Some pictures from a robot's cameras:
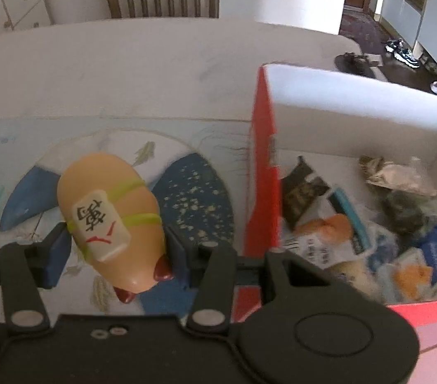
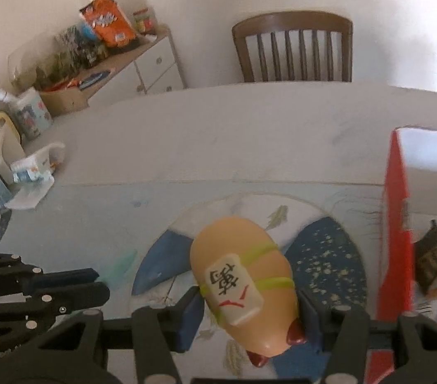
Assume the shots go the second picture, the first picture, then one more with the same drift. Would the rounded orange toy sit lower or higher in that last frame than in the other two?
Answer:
Higher.
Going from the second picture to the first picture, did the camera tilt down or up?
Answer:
Down.
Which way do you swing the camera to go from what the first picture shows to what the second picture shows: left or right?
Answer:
Left.
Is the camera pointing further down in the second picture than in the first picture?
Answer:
No.
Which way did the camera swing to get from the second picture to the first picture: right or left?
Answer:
Right.
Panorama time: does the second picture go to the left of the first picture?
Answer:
Yes.
